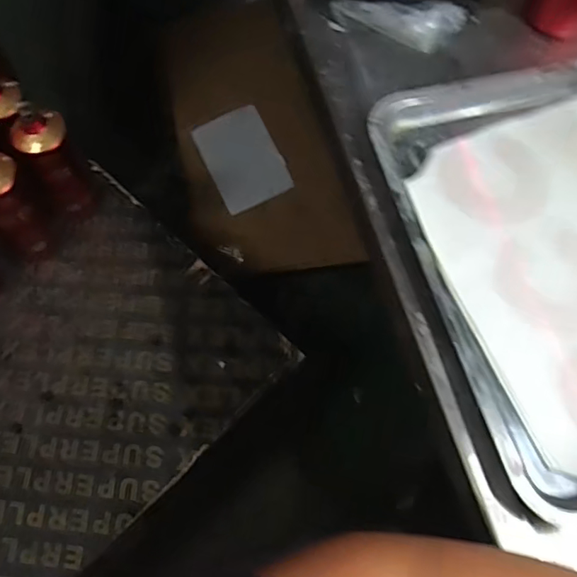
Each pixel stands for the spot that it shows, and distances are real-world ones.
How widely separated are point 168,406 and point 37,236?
0.339 m

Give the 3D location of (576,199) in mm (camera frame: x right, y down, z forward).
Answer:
(221, -66, 443)

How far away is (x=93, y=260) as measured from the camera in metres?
0.804

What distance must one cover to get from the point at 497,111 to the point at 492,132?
24mm

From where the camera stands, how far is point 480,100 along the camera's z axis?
477 mm

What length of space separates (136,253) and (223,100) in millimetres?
483

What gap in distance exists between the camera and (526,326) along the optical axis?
39.9 cm

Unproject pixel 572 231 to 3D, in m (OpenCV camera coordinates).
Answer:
(0.214, -0.041, 0.432)

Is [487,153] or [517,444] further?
[487,153]

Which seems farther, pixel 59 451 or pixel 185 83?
pixel 185 83

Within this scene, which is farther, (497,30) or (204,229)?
(204,229)

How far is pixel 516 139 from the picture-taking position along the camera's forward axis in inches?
18.09

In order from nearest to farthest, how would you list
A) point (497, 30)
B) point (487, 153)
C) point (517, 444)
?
point (517, 444), point (487, 153), point (497, 30)

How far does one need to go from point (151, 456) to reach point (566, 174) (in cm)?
55.9

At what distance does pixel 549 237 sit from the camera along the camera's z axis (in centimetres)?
42.6

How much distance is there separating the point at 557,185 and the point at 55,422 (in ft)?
2.111

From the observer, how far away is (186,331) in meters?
0.759

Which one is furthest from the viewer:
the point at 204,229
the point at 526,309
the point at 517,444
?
the point at 204,229

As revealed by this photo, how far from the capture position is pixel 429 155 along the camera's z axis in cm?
45.9

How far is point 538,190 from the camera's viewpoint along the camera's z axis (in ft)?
1.438

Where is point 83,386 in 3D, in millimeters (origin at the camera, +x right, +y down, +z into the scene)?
(-294, 139, 711)

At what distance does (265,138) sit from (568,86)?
0.704 metres

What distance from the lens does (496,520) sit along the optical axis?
33.0 cm
